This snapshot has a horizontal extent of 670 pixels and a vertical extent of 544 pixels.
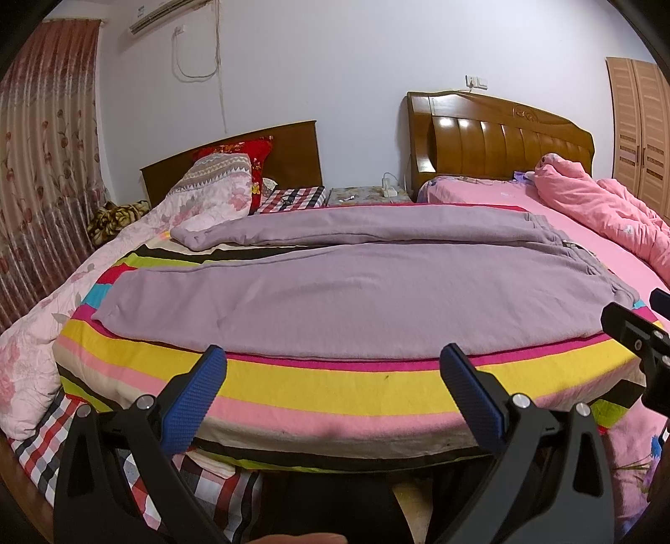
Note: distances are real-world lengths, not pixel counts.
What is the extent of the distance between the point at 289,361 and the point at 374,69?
1725 millimetres

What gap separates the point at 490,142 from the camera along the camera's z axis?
1258 mm

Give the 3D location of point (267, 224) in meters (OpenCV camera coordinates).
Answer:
(-0.136, -0.105, 0.515)

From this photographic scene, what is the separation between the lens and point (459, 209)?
53.6 cm

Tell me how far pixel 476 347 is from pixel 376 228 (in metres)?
0.265

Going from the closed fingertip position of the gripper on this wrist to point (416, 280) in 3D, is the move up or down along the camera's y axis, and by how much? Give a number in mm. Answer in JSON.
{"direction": "up", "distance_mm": 29}

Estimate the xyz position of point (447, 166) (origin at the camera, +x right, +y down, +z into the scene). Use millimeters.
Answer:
(686, -662, 1367)

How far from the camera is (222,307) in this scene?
12.05 inches

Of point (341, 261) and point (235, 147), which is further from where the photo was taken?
point (235, 147)

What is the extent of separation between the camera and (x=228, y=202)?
1.125 m

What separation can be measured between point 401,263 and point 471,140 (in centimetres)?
144.0

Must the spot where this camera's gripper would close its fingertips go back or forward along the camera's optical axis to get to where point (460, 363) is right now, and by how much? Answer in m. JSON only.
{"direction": "back", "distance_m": 0.042}

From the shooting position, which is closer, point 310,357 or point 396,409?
point 396,409

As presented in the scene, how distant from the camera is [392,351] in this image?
0.732 feet

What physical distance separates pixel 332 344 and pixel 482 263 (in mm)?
250

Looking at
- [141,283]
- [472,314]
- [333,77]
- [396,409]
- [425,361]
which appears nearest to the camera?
[396,409]

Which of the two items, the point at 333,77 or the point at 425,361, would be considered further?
the point at 333,77

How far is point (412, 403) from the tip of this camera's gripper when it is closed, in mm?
100

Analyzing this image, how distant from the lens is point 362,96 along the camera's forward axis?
52.74 inches

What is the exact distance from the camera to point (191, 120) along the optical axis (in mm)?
1402

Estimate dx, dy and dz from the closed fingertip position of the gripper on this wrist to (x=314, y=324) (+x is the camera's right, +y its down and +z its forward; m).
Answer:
(-0.020, 0.016, 0.136)

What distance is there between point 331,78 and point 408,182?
858 mm

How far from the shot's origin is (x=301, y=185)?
163.8 centimetres

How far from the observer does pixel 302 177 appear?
5.284 feet

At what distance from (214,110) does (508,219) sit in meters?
1.817

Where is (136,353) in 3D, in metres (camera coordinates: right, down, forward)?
(-0.245, 0.097, 0.242)

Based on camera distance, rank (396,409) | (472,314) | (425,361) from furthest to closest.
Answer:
(472,314) > (425,361) > (396,409)
